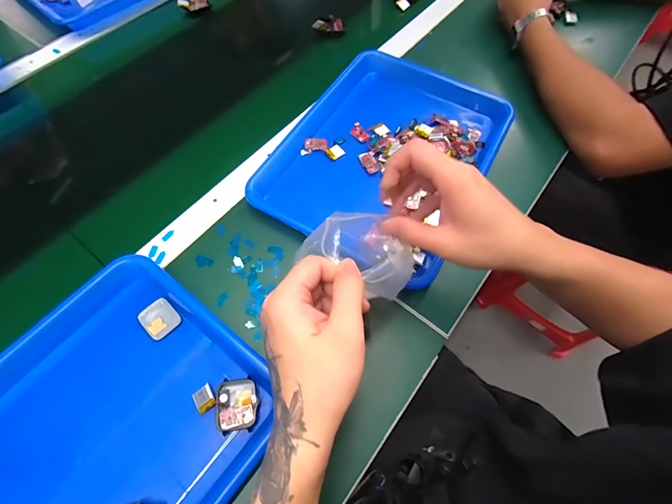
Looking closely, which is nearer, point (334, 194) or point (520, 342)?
point (334, 194)

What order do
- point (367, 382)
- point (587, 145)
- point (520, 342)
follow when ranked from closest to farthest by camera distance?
point (367, 382)
point (587, 145)
point (520, 342)

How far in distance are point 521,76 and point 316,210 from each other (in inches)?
15.92

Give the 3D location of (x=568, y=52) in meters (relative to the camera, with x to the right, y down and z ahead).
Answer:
(0.325, -0.279, 0.470)

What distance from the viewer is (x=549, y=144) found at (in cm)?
49.9

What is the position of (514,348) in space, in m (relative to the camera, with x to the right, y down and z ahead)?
(0.555, 0.301, 1.046)

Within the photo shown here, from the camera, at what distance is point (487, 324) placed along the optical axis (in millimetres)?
1057

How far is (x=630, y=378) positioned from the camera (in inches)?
11.76

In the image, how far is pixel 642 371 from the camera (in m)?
0.288

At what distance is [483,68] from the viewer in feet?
1.911

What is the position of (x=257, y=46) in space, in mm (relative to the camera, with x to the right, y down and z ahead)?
(-268, -704, 1149)

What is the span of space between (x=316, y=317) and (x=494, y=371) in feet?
3.401

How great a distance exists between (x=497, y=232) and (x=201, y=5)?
0.665 m

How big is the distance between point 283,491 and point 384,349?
0.192m

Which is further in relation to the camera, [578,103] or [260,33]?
[260,33]

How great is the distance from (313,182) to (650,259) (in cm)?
66.7

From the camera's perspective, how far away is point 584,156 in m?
0.457

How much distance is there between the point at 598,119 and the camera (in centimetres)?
42.3

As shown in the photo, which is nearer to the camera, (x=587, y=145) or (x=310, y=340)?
(x=310, y=340)

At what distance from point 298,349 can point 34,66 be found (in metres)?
0.668

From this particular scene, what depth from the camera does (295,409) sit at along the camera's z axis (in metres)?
0.200

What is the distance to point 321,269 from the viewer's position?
23.9 cm

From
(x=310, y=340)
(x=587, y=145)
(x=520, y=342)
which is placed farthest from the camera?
(x=520, y=342)
